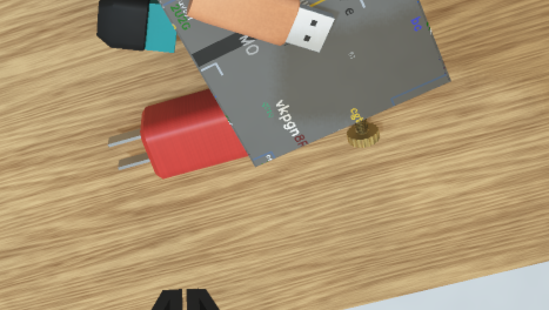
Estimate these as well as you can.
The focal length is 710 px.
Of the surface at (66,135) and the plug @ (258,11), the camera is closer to the plug @ (258,11).
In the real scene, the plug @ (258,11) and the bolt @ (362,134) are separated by 128 mm, point to point.
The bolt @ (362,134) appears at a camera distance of 328 mm.
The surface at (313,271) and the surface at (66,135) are 147 mm apart.
